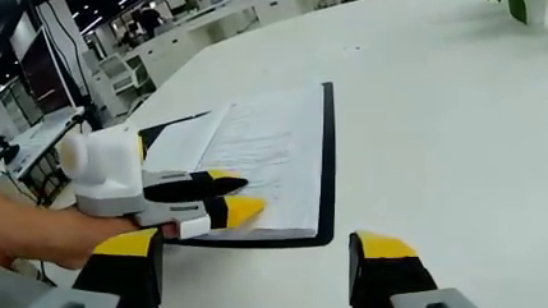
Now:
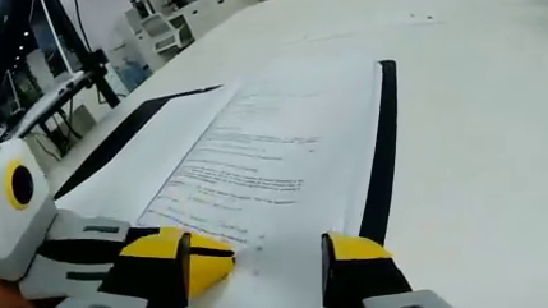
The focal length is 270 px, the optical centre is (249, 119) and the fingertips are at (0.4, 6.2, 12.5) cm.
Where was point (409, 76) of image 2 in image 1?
[345, 98]
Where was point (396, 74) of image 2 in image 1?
[333, 94]
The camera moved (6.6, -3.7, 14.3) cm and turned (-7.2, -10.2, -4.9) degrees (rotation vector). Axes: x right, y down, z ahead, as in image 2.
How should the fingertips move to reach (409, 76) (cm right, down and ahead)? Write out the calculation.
Same point in image 1: (345, 98)
Lens distortion: too large to triangulate
Depth ≈ 24.4 cm
Right of the camera ≈ 16.6 cm
Down from the camera ≈ -4.6 cm
From the fingertips = (right, down, depth) - fingertips = (16.6, -4.6, 24.4) - (0.4, 6.2, 12.5) = (16.2, -10.8, 11.9) cm
Would the fingertips close on that exact spot? no
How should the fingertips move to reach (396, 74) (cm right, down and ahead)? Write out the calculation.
Same point in image 1: (333, 94)
Lens distortion: too large to triangulate
Depth ≈ 25.6 cm
Right of the camera ≈ 15.7 cm
Down from the camera ≈ -4.8 cm
From the fingertips = (right, down, depth) - fingertips = (15.7, -4.8, 25.6) - (0.4, 6.2, 12.5) = (15.3, -11.0, 13.1) cm
Would the fingertips close on that exact spot? no
